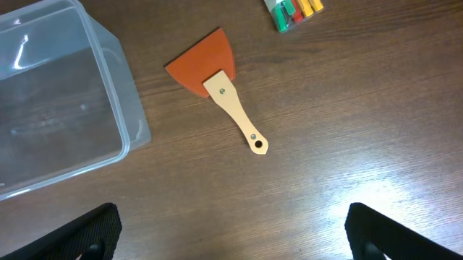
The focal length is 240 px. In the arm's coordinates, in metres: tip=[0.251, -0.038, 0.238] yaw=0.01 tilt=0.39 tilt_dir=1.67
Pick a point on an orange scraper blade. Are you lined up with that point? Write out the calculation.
Orange scraper blade: pixel (207, 58)
Where the gripper would land: (236, 146)
Gap right in the image ≈ -0.041 m
Gap up in the image ≈ 0.124 m
Image right, in the arm's axes = (cos(yaw), sin(yaw)) = (cos(0.01), sin(0.01)) = (1.000, 0.010)
Image up, in the arm's axes = (-sin(yaw), cos(yaw)) = (-0.010, 1.000)
Move = gap right · image right + gap up · image up = -0.041 · (1.000, 0.010) + 0.124 · (-0.010, 1.000) = (-0.042, 0.124) m
Goal = tip + move = (0.251, -0.038) + (-0.042, 0.124) = (0.209, 0.086) m
Length of the move = √((-0.042)² + 0.124²) = 0.131 m
Lined up (within 0.02 m)? 0.131 ≥ 0.02, so no
